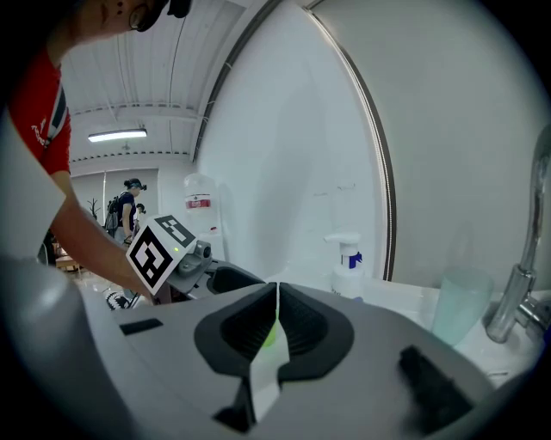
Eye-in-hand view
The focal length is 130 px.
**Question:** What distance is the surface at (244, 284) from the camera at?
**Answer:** approx. 0.214 m

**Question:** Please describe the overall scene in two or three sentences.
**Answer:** A grey gripper device with black fingers is seen close up beside a white sink area with a metal faucet, a translucent green cup and a white pump bottle. A person in a red shirt reaches in from the left, near a cube bearing black-and-white markers. Other people are visible in the background of a bright room with a white ceiling.

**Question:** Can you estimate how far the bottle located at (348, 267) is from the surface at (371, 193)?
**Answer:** approx. 0.160 m

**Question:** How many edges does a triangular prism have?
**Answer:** Nine edges

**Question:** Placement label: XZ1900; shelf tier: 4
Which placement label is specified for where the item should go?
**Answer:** The specified placement label is XZ1900.

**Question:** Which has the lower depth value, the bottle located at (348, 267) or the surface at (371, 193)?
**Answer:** the bottle located at (348, 267)

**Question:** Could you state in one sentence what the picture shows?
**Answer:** The picture shows a wide-angle view from a gripper near a sink, with a person in red at the left and several toiletry-like items against a pale wall.

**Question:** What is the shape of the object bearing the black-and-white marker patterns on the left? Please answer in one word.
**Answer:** Cube

